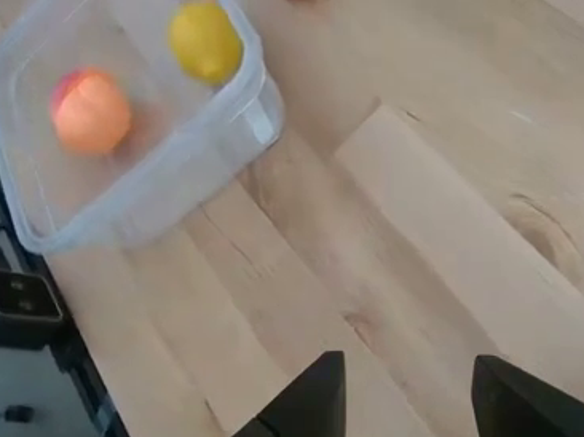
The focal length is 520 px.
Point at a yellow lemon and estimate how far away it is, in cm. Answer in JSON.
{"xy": [205, 42], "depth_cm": 29.9}
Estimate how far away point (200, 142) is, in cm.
26.1
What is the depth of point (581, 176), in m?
0.241
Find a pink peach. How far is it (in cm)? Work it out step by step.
Position in the image: (90, 114)
Endpoints: (91, 67), (91, 155)
Size in the image = 155 - 67 = 88 px
Real size: about 5.4 cm
Distance from the camera = focal length * real size / size in the image = 520 * 5.4 / 88 = 31.9 cm
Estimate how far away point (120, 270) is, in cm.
34.0
